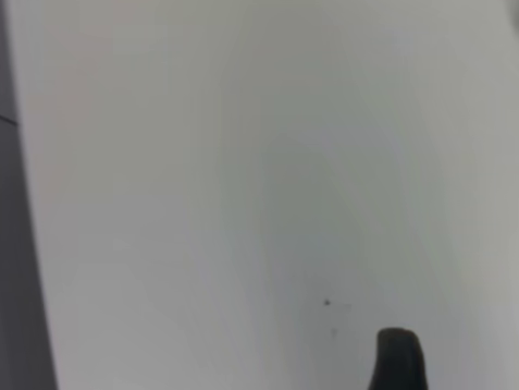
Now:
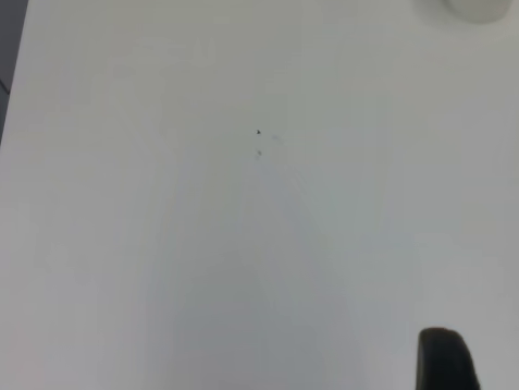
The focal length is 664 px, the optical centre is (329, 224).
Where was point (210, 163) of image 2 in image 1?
[284, 353]
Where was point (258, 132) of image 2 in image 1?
[326, 300]
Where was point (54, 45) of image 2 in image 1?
[77, 230]
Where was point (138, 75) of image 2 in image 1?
[176, 251]
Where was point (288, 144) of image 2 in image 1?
[365, 310]
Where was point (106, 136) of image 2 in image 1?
[165, 339]
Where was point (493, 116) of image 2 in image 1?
out of view
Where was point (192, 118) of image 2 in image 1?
[249, 296]
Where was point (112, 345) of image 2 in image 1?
out of view
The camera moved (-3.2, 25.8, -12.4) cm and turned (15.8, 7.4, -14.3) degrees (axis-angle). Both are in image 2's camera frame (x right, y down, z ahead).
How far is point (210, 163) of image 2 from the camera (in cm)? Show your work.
Match in image 1: (284, 353)
Lens distortion: small
Without the rotation = (284, 353) rotated by (-15.8, -7.4, 14.3) degrees = (129, 534)
Disparity in y = 534 − 163 = 371 px
Pixels from centre = 534 − 224 = 310 px
Depth = (focal length × move down − pixels from centre × move ahead) ÷ disparity = (664 × 25.8 − 310 × (-12.4)) ÷ 371 = (17131.2 − (-3844)) ÷ 371 = 20975.2 ÷ 371 = 56.5 cm
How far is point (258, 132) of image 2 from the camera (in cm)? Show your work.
Match in image 1: (326, 300)
Lens distortion: small
Without the rotation = (326, 300) rotated by (-15.8, -7.4, 14.3) degrees = (192, 482)
Disparity in y = 482 − 132 = 350 px
Pixels from centre = 482 − 224 = 258 px
Depth = (focal length × move down − pixels from centre × move ahead) ÷ disparity = (664 × 25.8 − 258 × (-12.4)) ÷ 350 = (17131.2 − (-3199.2)) ÷ 350 = 20330.4 ÷ 350 = 58.1 cm
